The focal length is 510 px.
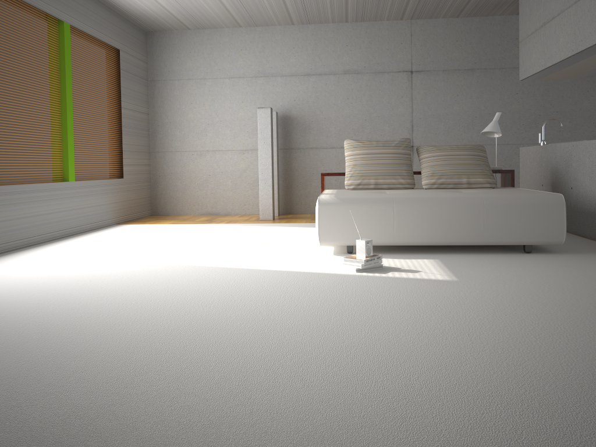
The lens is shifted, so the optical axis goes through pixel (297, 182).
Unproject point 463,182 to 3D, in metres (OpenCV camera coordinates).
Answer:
(1.80, 0.00, 5.60)

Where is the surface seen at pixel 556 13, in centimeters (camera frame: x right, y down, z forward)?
(304, -199, 605)

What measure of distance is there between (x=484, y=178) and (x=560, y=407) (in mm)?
4147

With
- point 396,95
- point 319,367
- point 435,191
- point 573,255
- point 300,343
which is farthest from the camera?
point 396,95

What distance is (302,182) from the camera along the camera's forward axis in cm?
861

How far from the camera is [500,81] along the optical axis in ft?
27.1

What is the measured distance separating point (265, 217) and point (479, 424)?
6232 millimetres

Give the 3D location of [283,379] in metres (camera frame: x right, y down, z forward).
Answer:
(-0.05, 0.74, 1.94)

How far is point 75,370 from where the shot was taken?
2.07 m

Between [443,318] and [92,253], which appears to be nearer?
[443,318]

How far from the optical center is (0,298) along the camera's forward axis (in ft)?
10.7

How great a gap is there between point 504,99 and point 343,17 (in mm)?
2906

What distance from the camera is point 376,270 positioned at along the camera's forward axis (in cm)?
391

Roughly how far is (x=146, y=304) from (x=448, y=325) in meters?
1.72

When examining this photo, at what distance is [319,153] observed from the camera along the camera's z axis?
28.1 ft

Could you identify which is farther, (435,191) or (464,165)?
(464,165)

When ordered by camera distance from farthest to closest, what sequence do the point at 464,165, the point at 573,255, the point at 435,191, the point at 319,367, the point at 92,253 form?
the point at 464,165
the point at 435,191
the point at 92,253
the point at 573,255
the point at 319,367

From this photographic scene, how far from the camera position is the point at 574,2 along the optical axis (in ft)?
18.2

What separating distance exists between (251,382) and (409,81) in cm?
718

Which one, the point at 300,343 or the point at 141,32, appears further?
the point at 141,32

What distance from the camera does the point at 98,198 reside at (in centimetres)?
699

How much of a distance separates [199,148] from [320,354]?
22.7 feet

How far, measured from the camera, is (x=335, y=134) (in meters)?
8.53
